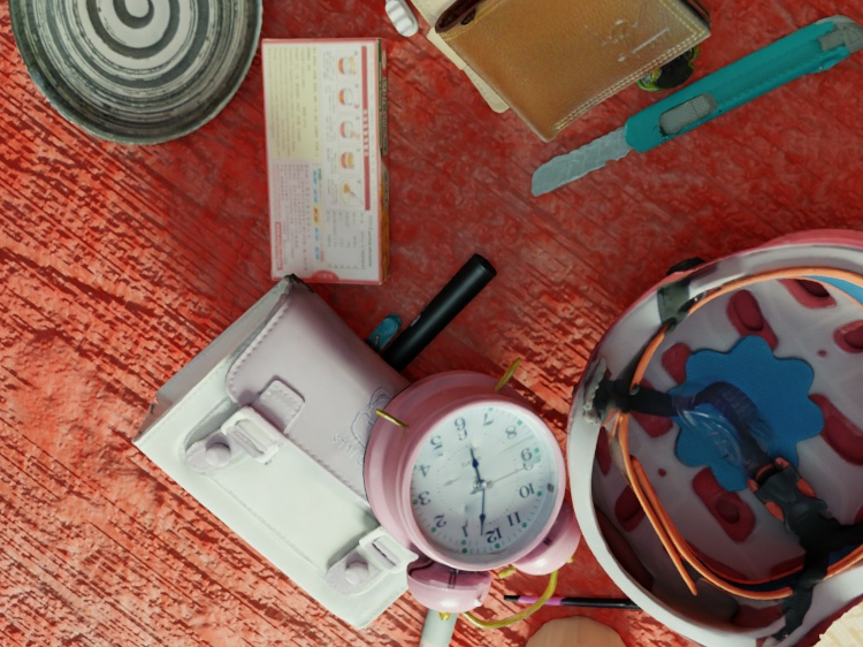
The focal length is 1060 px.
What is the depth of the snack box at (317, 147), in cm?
68.4
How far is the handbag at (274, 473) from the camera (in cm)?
68.0
